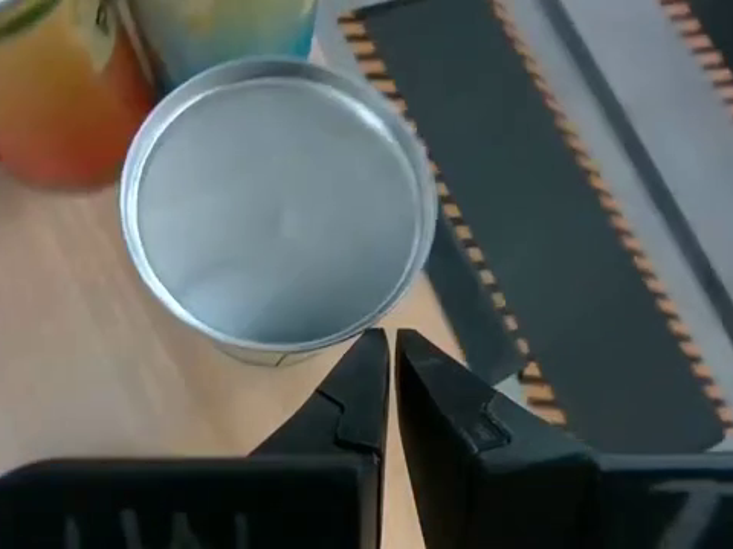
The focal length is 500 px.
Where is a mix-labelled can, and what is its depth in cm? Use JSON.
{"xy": [197, 32], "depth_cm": 14.9}
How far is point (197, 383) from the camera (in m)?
0.188
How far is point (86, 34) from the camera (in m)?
0.134
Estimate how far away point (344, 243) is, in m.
0.114
